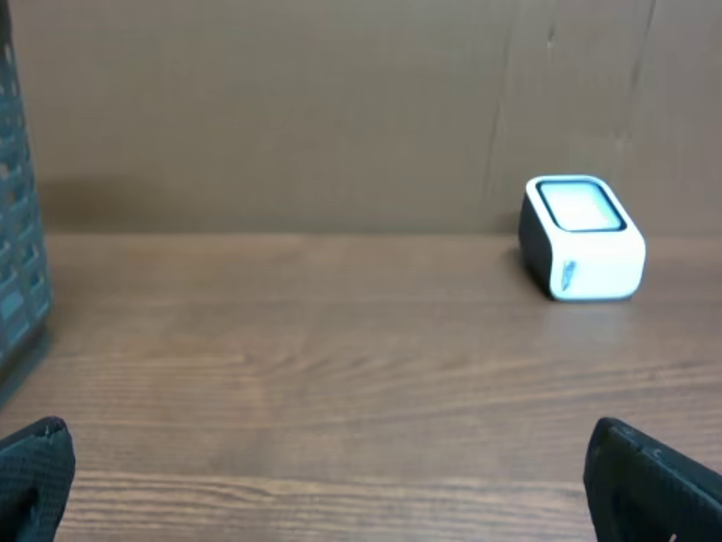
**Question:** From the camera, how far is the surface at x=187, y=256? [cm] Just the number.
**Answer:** 57.0

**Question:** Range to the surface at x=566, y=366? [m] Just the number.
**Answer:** 0.408

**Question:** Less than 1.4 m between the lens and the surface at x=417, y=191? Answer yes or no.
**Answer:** yes

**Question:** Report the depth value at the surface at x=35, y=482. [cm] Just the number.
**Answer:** 7.3

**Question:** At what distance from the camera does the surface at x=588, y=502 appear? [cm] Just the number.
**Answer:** 8.9

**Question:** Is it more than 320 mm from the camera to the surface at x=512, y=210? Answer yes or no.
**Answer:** yes

